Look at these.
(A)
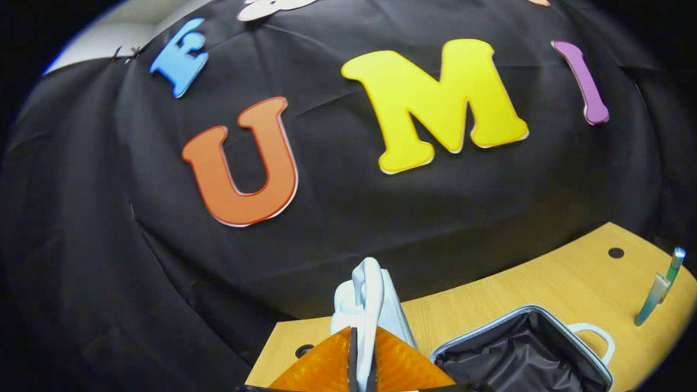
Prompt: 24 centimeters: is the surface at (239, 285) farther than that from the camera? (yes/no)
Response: yes

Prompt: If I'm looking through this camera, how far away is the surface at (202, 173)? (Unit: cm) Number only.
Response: 51.1

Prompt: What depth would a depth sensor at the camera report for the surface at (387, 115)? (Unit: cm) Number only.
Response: 43.2

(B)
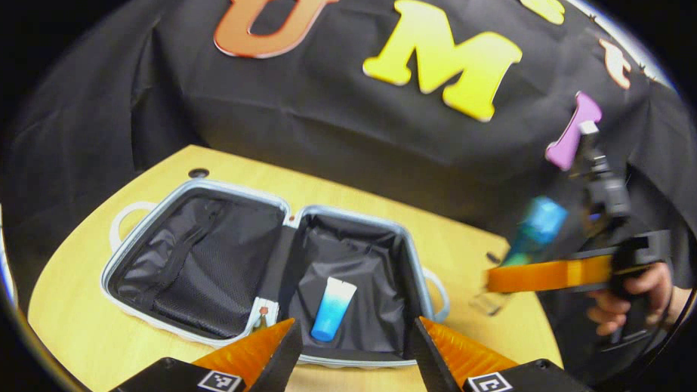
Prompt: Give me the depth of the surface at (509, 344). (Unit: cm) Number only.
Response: 32.3

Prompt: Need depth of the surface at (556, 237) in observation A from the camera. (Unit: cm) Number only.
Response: 42.2

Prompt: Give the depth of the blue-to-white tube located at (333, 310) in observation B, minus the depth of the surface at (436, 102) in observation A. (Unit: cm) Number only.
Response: -11.1

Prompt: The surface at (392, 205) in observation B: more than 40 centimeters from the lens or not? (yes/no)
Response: yes

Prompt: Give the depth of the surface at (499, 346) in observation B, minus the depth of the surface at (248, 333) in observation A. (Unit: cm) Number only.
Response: -25.0

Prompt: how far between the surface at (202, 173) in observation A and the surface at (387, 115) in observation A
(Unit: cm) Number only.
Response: 44.7

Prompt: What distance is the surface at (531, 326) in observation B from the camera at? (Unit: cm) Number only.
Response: 37.8

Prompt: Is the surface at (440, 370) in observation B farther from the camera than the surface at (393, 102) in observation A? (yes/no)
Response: no

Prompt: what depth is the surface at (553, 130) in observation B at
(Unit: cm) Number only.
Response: 49.1

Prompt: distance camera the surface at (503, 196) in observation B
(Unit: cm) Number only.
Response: 62.8

